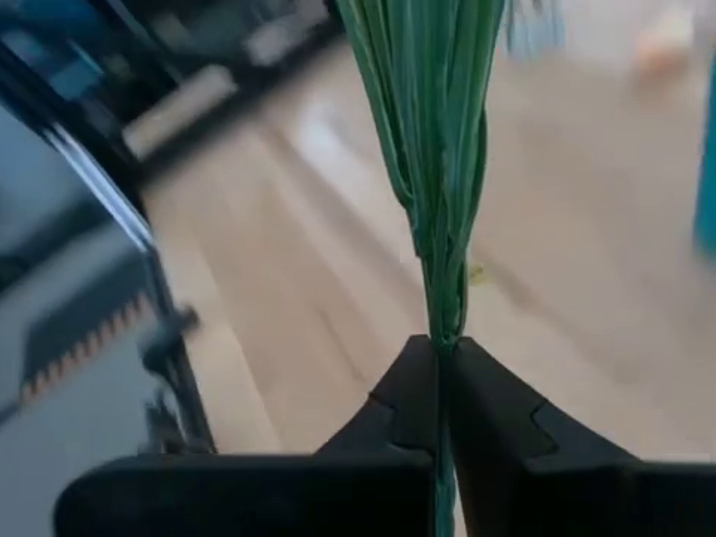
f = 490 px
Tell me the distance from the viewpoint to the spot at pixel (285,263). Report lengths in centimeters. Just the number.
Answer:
42.7
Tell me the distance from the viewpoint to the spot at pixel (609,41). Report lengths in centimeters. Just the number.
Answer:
39.8
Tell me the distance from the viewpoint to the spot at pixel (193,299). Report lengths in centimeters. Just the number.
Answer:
45.8
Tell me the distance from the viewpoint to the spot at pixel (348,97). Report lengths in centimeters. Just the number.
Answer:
53.8
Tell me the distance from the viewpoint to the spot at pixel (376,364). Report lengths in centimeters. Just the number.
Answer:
32.3
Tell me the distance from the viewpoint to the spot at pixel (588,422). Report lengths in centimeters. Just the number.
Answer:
24.0
